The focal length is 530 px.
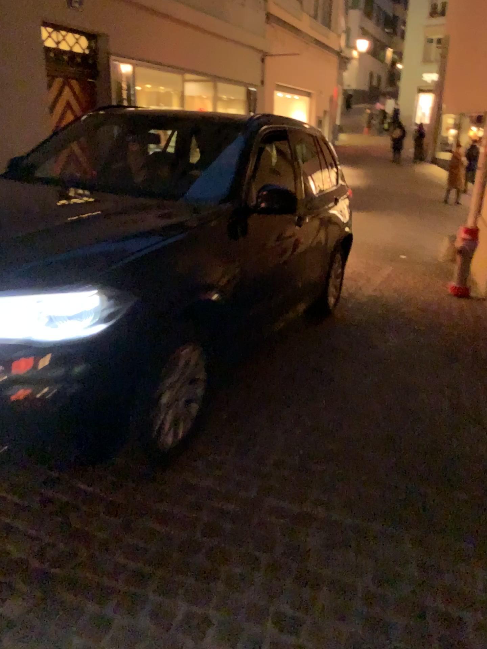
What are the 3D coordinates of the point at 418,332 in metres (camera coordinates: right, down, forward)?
(1.49, 0.12, 4.52)

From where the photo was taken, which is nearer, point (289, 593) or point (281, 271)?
point (289, 593)

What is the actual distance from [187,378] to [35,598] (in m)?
1.11

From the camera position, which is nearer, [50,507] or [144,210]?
[50,507]

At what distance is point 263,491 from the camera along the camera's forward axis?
90.9 inches

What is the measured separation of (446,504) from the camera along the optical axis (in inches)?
85.7

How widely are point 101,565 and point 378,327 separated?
3.33 meters

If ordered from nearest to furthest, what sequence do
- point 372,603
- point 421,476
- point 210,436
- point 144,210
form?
point 372,603 < point 421,476 < point 144,210 < point 210,436

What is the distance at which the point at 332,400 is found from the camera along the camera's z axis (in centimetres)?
322

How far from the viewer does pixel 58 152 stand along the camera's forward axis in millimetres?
3750

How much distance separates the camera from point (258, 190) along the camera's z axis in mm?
3150

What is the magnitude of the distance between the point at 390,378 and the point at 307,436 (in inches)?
41.2

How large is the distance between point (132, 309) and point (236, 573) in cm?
103

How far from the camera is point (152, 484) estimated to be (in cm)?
237

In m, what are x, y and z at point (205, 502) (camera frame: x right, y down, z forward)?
(-0.16, 0.78, 2.25)

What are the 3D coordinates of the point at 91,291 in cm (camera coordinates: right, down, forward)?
(-59, -10, 208)

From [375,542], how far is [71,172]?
9.04ft

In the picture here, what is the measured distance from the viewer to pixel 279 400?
322 centimetres

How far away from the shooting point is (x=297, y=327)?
15.3 ft

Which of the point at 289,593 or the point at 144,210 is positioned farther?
the point at 144,210

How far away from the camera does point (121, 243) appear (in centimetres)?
223

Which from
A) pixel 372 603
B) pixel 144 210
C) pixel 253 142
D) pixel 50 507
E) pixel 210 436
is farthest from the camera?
pixel 253 142

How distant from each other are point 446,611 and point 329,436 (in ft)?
3.87
